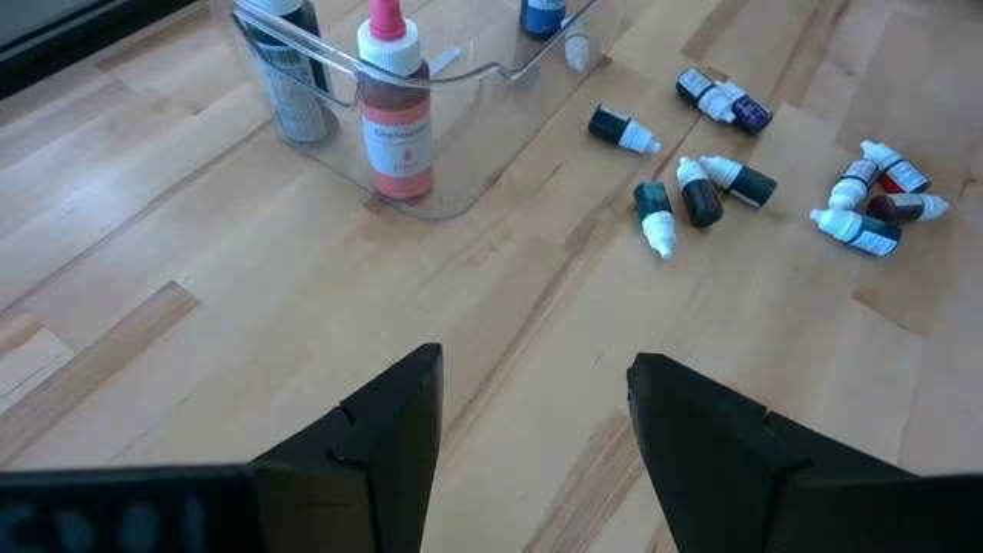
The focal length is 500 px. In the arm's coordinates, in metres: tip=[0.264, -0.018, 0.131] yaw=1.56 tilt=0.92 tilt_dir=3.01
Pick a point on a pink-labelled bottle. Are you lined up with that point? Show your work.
Pink-labelled bottle: pixel (397, 129)
Where the gripper would land if lowered vertically: (471, 481)
Gap right in the image ≈ -0.048 m
Gap up in the image ≈ 0.149 m
Image right, in the arm's axes = (cos(yaw), sin(yaw)) = (cos(1.56), sin(1.56)) = (0.011, 1.000)
Image up, in the arm's axes = (-sin(yaw), cos(yaw)) = (-1.000, 0.011)
Move = gap right × image right + gap up × image up = -0.048 × (0.011, 1.000) + 0.149 × (-1.000, 0.011) = (-0.150, -0.046) m
Goal = tip + move = (0.264, -0.018) + (-0.150, -0.046) = (0.114, -0.064) m
Length of the move = √((-0.150)² + (-0.046)²) = 0.157 m
Lined up (within 0.02 m)? 0.157 ≥ 0.02, so no
